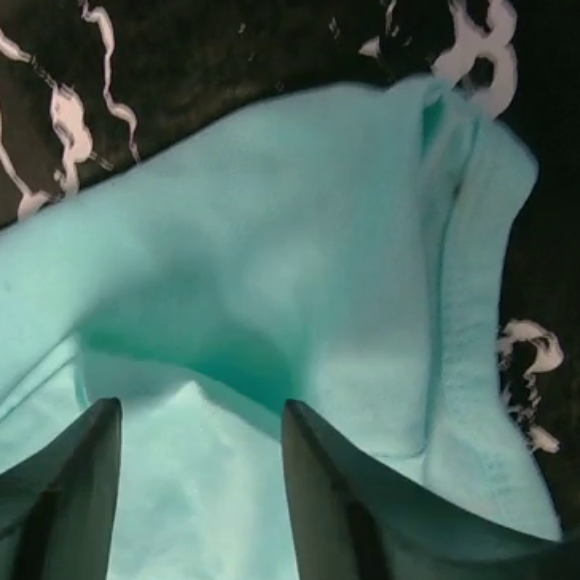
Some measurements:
Should you shift left or right to be lined up with the teal cloth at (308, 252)?
Answer: right
Guess how far the teal cloth is from the lens. [millimeters] Roughly is fine. Just the number.
Answer: 155
